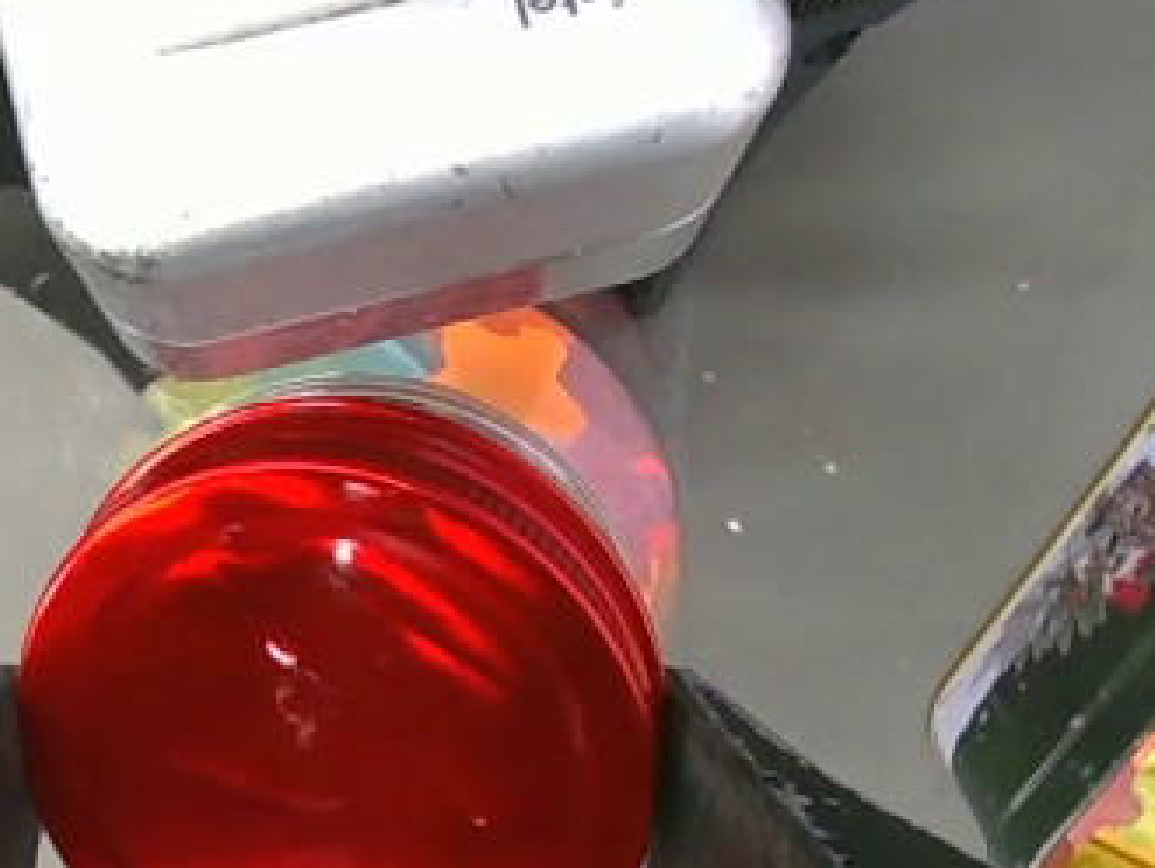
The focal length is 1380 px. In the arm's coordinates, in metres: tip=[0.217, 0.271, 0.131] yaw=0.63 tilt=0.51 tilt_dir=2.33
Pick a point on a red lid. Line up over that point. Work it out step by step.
Red lid: pixel (334, 736)
Going straight down, the gripper lands at: (350, 704)
Error right in the picture ≈ 0.000 m
Error up in the picture ≈ 0.005 m (measured in the arm's xy plane; from this camera angle, the point appears below the landing spot)
Picture right, in the arm's axes = (cos(yaw), sin(yaw)) = (cos(0.63), sin(0.63)) = (0.808, 0.589)
Picture up, in the arm's axes = (-sin(yaw), cos(yaw)) = (-0.589, 0.808)
Move = error right × picture right + error up × picture up = 0.000 × (0.808, 0.589) + 0.005 × (-0.589, 0.808) = (-0.003, 0.004) m
Target = tip + move = (0.217, 0.271) + (-0.003, 0.004) = (0.214, 0.275) m
Length of the move = √((-0.003)² + 0.004²) = 0.005 m
Lined up to begin with (within 0.02 m)? 0.005 < 0.02, so yes
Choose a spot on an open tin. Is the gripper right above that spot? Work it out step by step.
Open tin: pixel (1121, 579)
Going straight down, the gripper lands at: (350, 704)
Error right in the picture ≈ 0.125 m
Error up in the picture ≈ -0.019 m (measured in the arm's xy plane; from this camera angle, the point appears above the landing spot)
Picture right, in the arm's axes = (cos(yaw), sin(yaw)) = (cos(0.63), sin(0.63)) = (0.808, 0.589)
Picture up, in the arm's axes = (-sin(yaw), cos(yaw)) = (-0.589, 0.808)
Move = error right × picture right + error up × picture up = 0.125 × (0.808, 0.589) + (-0.019) × (-0.589, 0.808) = (0.112, 0.058) m
Target = tip + move = (0.217, 0.271) + (0.112, 0.058) = (0.329, 0.329) m
Length of the move = √(0.112² + 0.058²) = 0.126 m
Lined up (within 0.02 m)? 0.126 ≥ 0.02, so no
